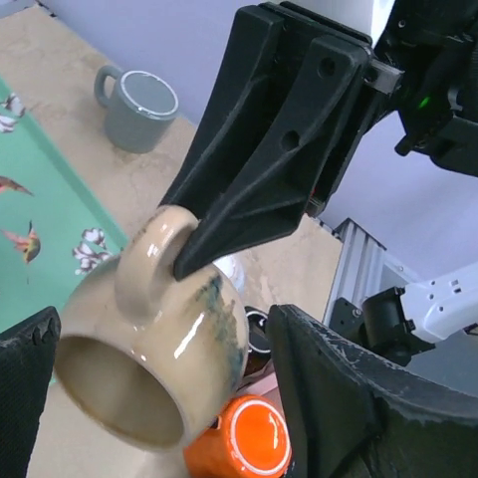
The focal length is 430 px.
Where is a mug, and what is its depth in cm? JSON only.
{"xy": [164, 340], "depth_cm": 18.7}
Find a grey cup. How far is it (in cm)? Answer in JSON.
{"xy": [137, 108], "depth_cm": 59.5}
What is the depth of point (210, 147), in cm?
20.5
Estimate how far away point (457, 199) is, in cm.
71.4
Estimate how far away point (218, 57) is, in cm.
73.0
